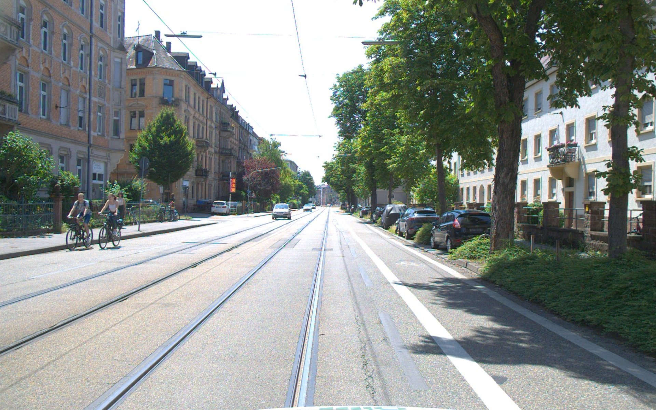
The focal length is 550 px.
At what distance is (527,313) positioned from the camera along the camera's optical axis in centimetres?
834

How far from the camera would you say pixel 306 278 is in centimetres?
1120

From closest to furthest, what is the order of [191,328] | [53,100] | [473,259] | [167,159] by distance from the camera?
[191,328] < [473,259] < [53,100] < [167,159]

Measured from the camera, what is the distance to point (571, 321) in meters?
7.74

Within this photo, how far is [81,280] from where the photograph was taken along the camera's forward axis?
1035 cm

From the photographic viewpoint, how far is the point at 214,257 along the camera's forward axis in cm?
1495

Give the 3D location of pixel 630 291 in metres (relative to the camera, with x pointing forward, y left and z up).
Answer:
(7.30, -3.93, -1.14)

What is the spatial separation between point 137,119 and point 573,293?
199ft

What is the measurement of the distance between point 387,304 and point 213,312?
8.59 ft

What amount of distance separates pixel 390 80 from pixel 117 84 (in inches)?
1143

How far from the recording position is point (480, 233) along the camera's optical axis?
55.4ft

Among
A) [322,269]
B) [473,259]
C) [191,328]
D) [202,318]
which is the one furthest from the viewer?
[473,259]

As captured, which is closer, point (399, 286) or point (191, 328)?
point (191, 328)

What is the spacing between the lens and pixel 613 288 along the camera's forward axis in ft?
24.8

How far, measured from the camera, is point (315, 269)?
1293cm

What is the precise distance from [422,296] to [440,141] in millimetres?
15928

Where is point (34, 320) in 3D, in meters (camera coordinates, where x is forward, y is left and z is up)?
(6.75, 3.66, -1.39)

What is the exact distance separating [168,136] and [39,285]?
40.3 metres

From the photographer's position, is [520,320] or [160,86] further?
[160,86]

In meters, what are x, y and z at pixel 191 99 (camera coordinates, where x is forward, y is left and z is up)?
(67.18, 17.32, 11.79)

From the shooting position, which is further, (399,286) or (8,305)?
(399,286)

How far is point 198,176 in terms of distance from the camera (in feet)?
232

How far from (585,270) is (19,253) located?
14492 millimetres
